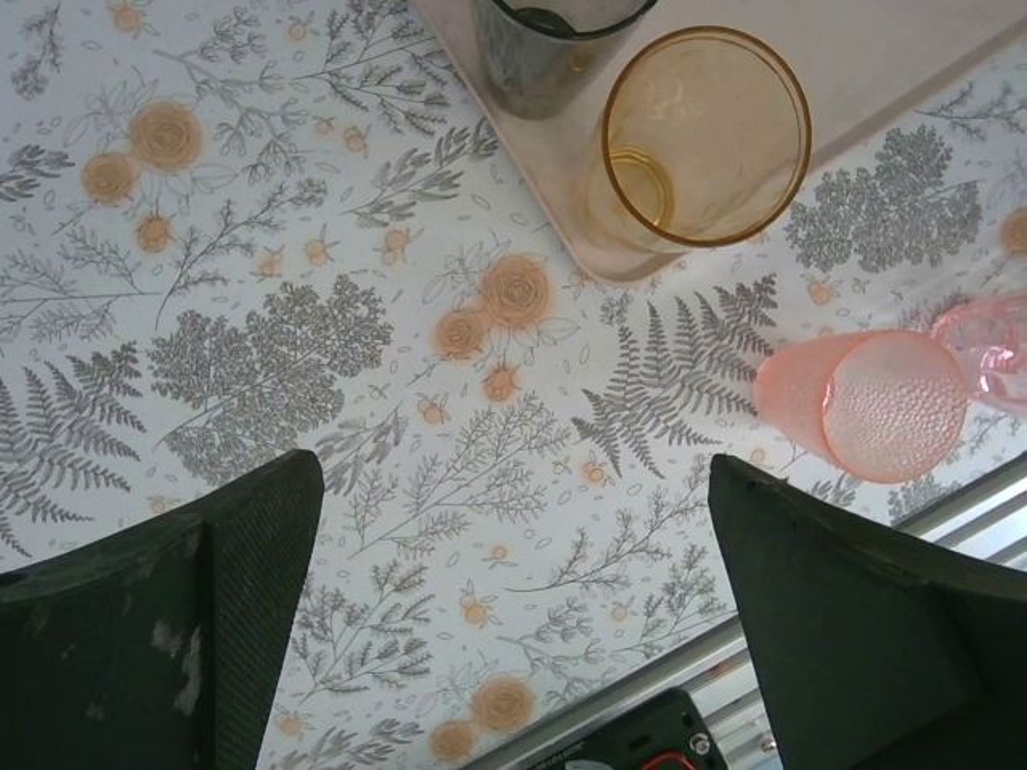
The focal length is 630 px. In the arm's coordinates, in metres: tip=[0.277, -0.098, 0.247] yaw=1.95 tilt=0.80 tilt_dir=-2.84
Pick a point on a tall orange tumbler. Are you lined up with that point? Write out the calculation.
Tall orange tumbler: pixel (875, 401)
Spot straight below the gripper: (488, 390)
Offset right in the image ≈ 0.191 m
Offset up in the image ≈ -0.002 m
Image right, in the arm's axes = (cos(yaw), sin(yaw)) = (cos(1.95), sin(1.95)) = (-0.370, 0.929)
Image up, in the arm's axes = (-sin(yaw), cos(yaw)) = (-0.929, -0.370)
Move = offset right × image right + offset up × image up = 0.191 × (-0.370, 0.929) + (-0.002) × (-0.929, -0.370) = (-0.069, 0.178) m
Goal = tip + move = (0.277, -0.098) + (-0.069, 0.178) = (0.208, 0.080) m
Distance to move = √((-0.069)² + 0.178²) = 0.191 m
Lined up (within 0.02 m)? 0.191 ≥ 0.02, so no
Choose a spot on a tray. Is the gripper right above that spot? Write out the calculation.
Tray: pixel (868, 60)
Spot straight below the gripper: (488, 390)
Offset right in the image ≈ 0.235 m
Offset up in the image ≈ 0.201 m
Image right, in the arm's axes = (cos(yaw), sin(yaw)) = (cos(1.95), sin(1.95)) = (-0.370, 0.929)
Image up, in the arm's axes = (-sin(yaw), cos(yaw)) = (-0.929, -0.370)
Move = offset right × image right + offset up × image up = 0.235 × (-0.370, 0.929) + 0.201 × (-0.929, -0.370) = (-0.274, 0.144) m
Goal = tip + move = (0.277, -0.098) + (-0.274, 0.144) = (0.003, 0.046) m
Distance to move = √((-0.274)² + 0.144²) = 0.310 m
Lined up (within 0.02 m)? 0.310 ≥ 0.02, so no
